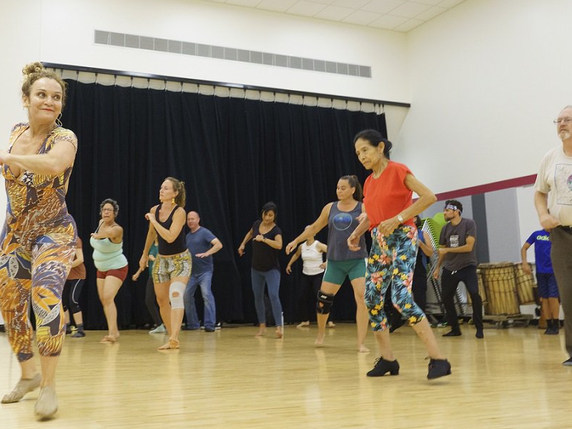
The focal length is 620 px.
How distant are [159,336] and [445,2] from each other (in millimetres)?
6828

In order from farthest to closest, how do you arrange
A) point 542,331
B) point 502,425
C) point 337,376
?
point 542,331, point 337,376, point 502,425

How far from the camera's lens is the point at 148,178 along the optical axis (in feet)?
30.1

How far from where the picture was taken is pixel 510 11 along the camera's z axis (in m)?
9.04

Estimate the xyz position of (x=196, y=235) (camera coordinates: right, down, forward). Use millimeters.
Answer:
(-1146, 270, 7956)

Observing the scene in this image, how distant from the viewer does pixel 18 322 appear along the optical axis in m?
2.76

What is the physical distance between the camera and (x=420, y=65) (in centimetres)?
1085

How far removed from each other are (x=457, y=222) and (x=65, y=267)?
16.6 feet

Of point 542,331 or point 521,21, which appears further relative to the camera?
point 521,21

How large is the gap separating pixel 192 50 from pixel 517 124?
498cm

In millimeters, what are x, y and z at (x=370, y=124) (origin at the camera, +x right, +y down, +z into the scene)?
(1470, -1581, 10789)

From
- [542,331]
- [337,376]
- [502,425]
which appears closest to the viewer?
[502,425]

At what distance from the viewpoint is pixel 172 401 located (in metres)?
2.76

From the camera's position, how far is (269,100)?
33.5 feet

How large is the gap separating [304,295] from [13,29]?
5.43 meters

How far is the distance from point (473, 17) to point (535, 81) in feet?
5.80

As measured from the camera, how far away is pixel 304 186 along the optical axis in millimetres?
10260

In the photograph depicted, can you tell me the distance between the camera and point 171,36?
9442mm

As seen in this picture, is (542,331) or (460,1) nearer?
(542,331)

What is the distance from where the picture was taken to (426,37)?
422 inches

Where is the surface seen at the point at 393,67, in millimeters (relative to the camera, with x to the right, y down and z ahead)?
(1929, -2634, 11048)

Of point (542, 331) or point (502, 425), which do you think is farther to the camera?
point (542, 331)

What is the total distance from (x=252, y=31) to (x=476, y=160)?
411cm
